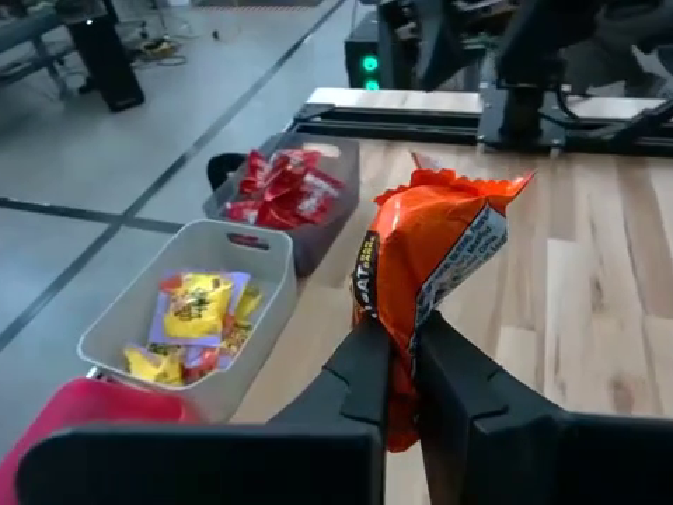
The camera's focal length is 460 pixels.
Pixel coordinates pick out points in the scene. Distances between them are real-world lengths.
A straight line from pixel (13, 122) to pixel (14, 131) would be 0.15 m long.
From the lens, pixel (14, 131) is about 3.15 m away.
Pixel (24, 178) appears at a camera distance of 2.65 m.
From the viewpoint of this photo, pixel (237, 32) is 4.12 m away.
